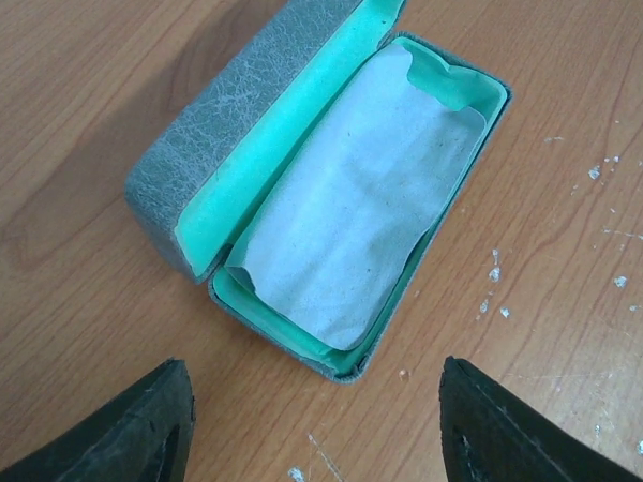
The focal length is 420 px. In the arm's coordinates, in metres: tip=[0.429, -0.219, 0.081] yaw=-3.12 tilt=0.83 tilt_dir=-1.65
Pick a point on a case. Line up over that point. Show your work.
Case: pixel (199, 183)
Spot straight below the gripper: (296, 394)
Error right in the picture: about -0.028 m
Error up in the picture: about 0.043 m
Picture right, in the arm's axes = (cos(yaw), sin(yaw)) = (cos(-3.12), sin(-3.12)) = (-1.000, -0.022)
Picture up, in the arm's axes = (-sin(yaw), cos(yaw)) = (0.022, -1.000)
Move = error right * picture right + error up * picture up = -0.028 * (-1.000, -0.022) + 0.043 * (0.022, -1.000) = (0.029, -0.042) m
Target = tip + move = (0.429, -0.219) + (0.029, -0.042) = (0.458, -0.261) m
Distance to move = sqrt(0.029^2 + (-0.042)^2) = 0.051 m
Already lined up (within 0.02 m)? 0.051 >= 0.02, so no
